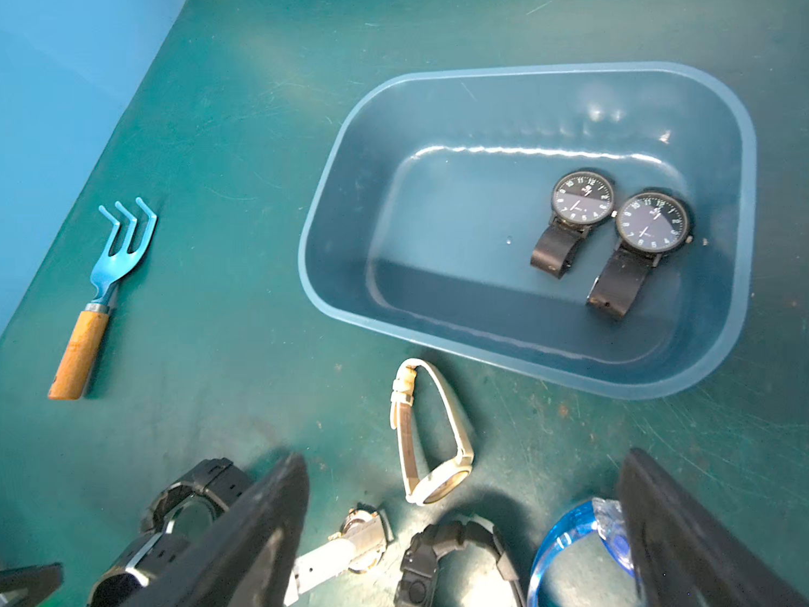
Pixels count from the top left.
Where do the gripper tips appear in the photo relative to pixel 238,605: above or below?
above

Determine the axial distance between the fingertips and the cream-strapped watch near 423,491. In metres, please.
about 0.068 metres

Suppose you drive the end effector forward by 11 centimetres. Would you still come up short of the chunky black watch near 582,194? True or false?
true

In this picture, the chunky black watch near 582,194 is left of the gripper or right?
right

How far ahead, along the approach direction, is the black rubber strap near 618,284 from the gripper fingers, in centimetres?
about 12.4 centimetres

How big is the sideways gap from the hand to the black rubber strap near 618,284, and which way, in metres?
0.094 metres to the right

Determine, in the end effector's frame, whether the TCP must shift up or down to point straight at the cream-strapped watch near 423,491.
down

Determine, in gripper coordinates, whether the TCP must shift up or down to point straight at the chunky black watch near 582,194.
up

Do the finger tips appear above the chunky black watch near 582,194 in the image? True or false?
false

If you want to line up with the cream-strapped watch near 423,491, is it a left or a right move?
left

